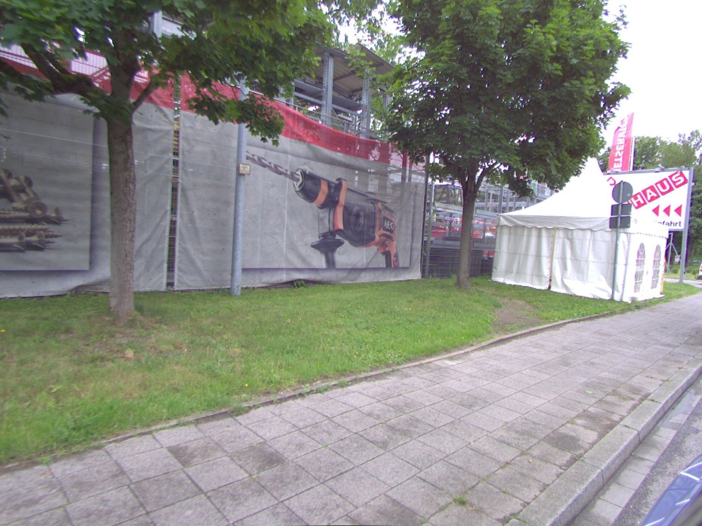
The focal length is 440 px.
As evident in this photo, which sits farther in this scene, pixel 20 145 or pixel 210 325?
pixel 20 145

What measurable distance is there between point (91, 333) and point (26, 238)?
2934 millimetres

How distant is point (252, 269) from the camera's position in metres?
9.52

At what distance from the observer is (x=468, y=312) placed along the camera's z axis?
8.25 metres

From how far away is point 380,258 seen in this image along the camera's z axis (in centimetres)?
1244

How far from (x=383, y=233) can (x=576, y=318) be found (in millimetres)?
5473

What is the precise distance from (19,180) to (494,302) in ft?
30.1

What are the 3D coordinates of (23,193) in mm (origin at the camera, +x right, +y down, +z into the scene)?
(-4997, -1030, 6550)

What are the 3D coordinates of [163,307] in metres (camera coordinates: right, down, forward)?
(-2.65, 0.61, 6.11)

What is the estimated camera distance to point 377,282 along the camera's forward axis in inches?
459

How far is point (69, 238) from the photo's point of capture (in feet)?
23.1

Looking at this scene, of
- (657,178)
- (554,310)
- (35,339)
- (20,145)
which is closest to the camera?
(35,339)

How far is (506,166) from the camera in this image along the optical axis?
934 cm

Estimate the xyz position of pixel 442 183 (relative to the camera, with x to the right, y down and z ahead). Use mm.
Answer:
(3070, -2544, 14566)

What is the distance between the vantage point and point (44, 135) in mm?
6679

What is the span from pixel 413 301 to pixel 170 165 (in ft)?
17.9

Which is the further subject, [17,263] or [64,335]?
[17,263]

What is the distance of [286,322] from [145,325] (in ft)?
6.23

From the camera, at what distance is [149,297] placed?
7485mm

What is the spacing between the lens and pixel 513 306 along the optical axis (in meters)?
10.0

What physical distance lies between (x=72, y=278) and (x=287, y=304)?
3.53m

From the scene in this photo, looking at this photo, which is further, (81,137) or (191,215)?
(191,215)

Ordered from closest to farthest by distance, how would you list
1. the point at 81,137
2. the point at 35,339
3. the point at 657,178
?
the point at 35,339
the point at 81,137
the point at 657,178
